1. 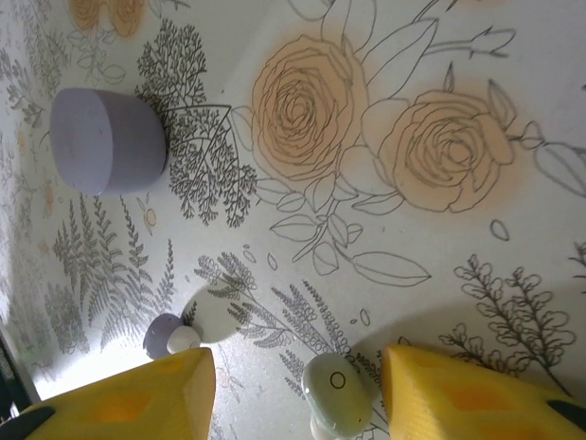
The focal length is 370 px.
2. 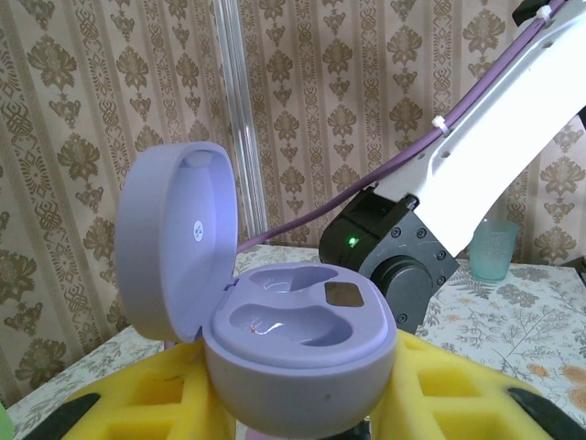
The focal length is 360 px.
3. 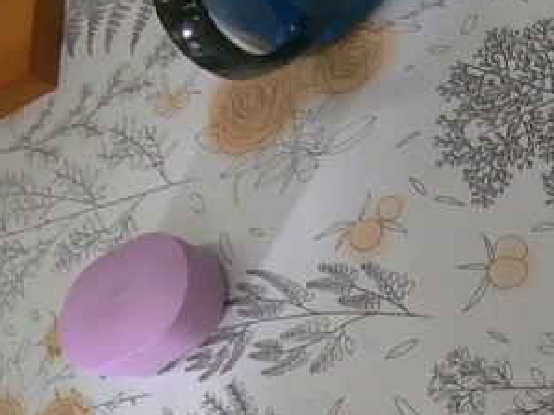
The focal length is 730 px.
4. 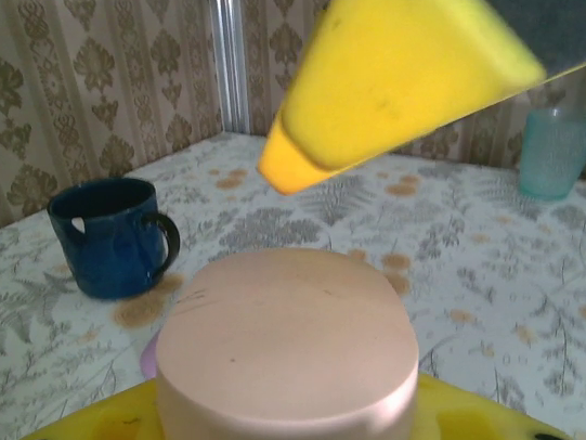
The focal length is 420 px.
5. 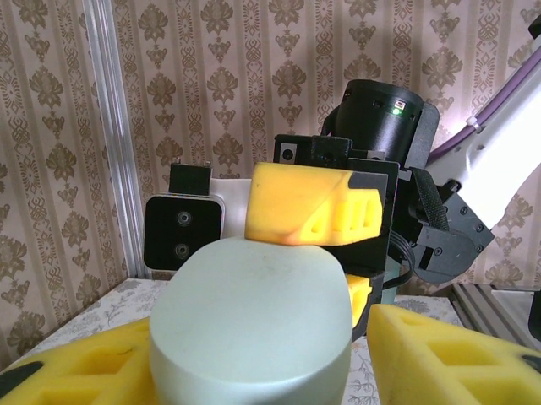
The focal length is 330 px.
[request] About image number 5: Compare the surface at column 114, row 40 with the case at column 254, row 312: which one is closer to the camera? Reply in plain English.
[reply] the case at column 254, row 312
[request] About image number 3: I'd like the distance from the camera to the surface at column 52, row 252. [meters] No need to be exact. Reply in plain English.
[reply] Somewhere near 0.31 m.
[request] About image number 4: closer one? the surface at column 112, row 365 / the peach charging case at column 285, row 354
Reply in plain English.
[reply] The peach charging case at column 285, row 354, it seems.
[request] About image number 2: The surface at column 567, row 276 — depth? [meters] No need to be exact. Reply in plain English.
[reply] It's about 0.61 m away.
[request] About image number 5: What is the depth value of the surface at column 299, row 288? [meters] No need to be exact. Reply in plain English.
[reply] Around 0.07 m.
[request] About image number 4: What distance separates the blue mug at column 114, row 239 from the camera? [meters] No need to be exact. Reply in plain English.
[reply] The depth is 0.34 m.
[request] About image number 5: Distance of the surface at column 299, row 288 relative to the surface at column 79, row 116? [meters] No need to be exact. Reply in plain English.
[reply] Roughly 0.74 m.
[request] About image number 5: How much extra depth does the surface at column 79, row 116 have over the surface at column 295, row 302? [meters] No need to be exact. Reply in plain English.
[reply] Around 0.60 m deeper.
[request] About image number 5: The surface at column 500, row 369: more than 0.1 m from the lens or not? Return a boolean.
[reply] false
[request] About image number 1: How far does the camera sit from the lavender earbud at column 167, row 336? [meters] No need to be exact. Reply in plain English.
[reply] Depth: 0.14 m.
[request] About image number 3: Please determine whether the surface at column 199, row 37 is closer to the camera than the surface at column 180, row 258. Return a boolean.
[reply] true
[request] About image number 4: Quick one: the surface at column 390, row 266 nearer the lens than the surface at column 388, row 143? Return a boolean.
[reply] false
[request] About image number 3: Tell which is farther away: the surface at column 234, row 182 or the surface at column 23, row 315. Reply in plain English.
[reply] Probably the surface at column 23, row 315.
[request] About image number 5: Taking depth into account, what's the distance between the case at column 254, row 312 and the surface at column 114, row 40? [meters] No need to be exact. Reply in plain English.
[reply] Approximately 0.82 m.
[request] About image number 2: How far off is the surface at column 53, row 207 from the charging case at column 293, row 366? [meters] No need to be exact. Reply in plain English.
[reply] Around 0.58 m.
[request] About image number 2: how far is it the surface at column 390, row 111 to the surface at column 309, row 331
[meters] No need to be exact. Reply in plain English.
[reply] About 0.75 m, straight-line.
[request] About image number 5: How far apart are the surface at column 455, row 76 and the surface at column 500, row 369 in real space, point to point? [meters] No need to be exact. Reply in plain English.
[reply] About 0.66 m apart.
